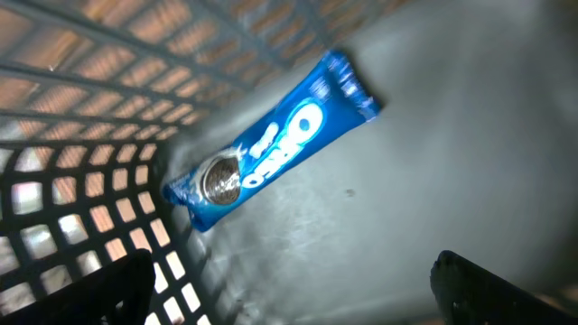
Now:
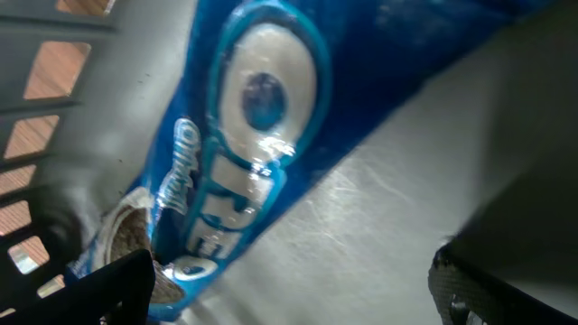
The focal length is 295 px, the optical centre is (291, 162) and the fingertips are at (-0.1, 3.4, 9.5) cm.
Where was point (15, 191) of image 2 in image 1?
[158, 140]
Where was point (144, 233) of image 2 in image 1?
[232, 166]
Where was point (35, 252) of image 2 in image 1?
[143, 176]
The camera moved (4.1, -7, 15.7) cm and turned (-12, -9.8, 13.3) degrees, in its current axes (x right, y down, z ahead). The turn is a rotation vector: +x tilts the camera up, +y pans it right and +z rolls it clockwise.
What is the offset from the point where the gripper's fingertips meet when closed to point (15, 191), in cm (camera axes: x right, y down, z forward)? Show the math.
Match in image 1: (158, 140)
Lens distortion: small
Corrected for the turn = (158, 140) rotated by (12, 9.8, -13.3) degrees = (204, 105)
Disparity in x = 204 - 15 = 189 px
Pixels from centre = 204 - 291 = -87 px
Depth = (focal length * move right - pixels from centre * move ahead) / disparity = (295 * 4.1 - (-87) * 15.7) / 189 = (1209.5 - (-1365.9)) / 189 = 2575.4 / 189 = 13.6 cm
Right of the camera ≈ -12.9 cm
Down from the camera ≈ 1.4 cm
Offset = (right, down, depth) - fingertips = (-12.9, 1.4, 13.6) - (-0.1, 3.4, 9.5) = (-12.8, -2.0, 4.1) cm
Between the fingers? no
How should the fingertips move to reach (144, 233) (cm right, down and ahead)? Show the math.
Match in image 1: (232, 166)
Lens distortion: small
Corrected for the turn = (232, 166) rotated by (12, 9.8, -13.3) degrees = (278, 112)
Disparity in x = 278 - 144 = 134 px
Pixels from centre = 278 - 291 = -13 px
Depth = (focal length * move right - pixels from centre * move ahead) / disparity = (295 * 4.1 - (-13) * 15.7) / 134 = (1209.5 - (-204.1)) / 134 = 1413.6 / 134 = 10.5 cm
Right of the camera = (x - centre x) * depth / focal length = (144 - 291) * 10.5 / 295 = -5.2 cm
Down from the camera = (y - centre y) * depth / focal length = (233 - 162) * 10.5 / 295 = 2.5 cm
Offset = (right, down, depth) - fingertips = (-5.2, 2.5, 10.5) - (-0.1, 3.4, 9.5) = (-5.1, -0.9, 1.0) cm
Between the fingers? no
